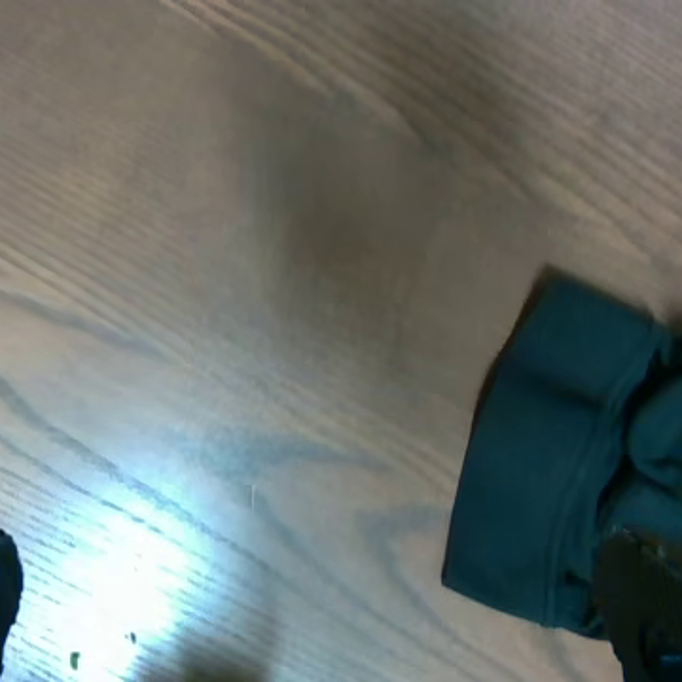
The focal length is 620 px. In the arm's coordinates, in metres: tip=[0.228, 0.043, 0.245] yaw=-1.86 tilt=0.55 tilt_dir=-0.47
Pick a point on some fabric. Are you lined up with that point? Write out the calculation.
Fabric: pixel (648, 432)
Where the gripper would land: (256, 436)
Gap right in the picture ≈ 0.234 m
Gap up in the picture ≈ 0.004 m
Picture right, in the arm's axes = (cos(yaw), sin(yaw)) = (cos(-1.86), sin(-1.86)) = (-0.285, -0.958)
Picture up, in the arm's axes = (-sin(yaw), cos(yaw)) = (0.958, -0.285)
Move = gap right * picture right + gap up * picture up = 0.234 * (-0.285, -0.958) + 0.004 * (0.958, -0.285) = (-0.063, -0.225) m
Target = tip + move = (0.228, 0.043) + (-0.063, -0.225) = (0.165, -0.182) m
Distance to move = sqrt((-0.063)^2 + (-0.225)^2) = 0.234 m
Lined up (within 0.02 m)? 0.234 >= 0.02, so no
